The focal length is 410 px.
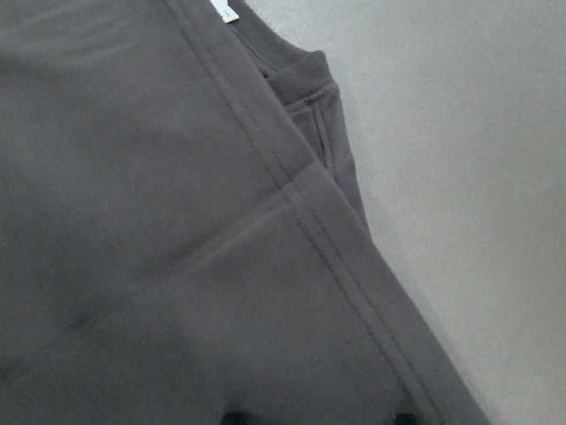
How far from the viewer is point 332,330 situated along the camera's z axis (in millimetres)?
162

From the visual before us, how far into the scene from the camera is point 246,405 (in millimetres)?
155

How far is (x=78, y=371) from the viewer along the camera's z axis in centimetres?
16.1

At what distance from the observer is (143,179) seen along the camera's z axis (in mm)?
184

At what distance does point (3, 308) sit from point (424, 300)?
17.4cm

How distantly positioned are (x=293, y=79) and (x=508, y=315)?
0.139m

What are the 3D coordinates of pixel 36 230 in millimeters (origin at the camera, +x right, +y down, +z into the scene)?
(-108, 9, 179)

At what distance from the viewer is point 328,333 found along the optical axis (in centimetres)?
16.2

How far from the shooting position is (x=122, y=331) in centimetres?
16.5

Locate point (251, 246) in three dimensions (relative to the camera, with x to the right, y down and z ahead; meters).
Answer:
(-0.014, 0.015, 0.174)

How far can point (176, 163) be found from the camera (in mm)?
186

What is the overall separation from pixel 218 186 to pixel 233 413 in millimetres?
92

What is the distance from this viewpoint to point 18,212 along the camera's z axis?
182 millimetres

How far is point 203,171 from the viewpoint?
18.4cm

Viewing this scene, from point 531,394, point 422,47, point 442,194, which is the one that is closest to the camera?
point 531,394

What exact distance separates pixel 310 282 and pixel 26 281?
0.120m

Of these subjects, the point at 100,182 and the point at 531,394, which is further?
the point at 100,182

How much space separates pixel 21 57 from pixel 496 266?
247 millimetres

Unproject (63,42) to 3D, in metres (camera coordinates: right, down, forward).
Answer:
(-0.114, -0.087, 0.210)

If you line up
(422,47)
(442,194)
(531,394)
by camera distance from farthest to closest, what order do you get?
(422,47)
(442,194)
(531,394)

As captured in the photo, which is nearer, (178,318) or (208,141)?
(178,318)
